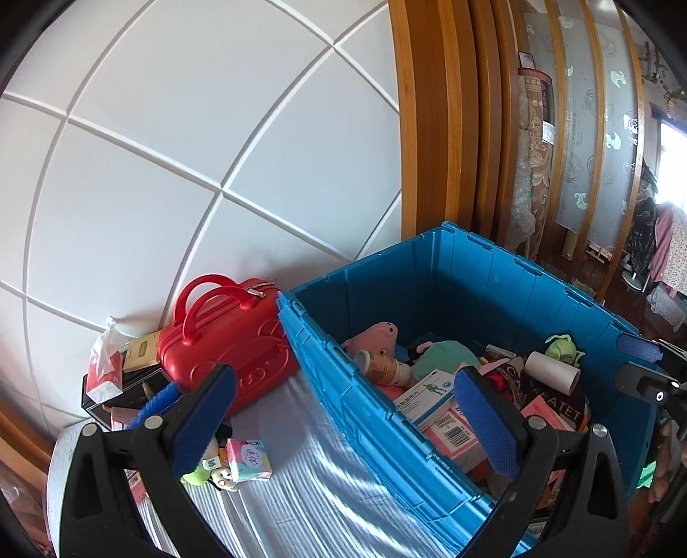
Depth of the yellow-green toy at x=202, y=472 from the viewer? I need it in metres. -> 0.370 m.
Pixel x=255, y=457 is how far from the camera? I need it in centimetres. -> 41.4 cm.
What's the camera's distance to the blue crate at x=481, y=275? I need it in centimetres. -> 50.0 cm.
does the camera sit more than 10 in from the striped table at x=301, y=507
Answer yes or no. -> Yes.
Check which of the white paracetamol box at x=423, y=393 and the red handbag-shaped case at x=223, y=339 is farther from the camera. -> The red handbag-shaped case.
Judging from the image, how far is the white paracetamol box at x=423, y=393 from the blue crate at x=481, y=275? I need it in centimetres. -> 29.5 cm.
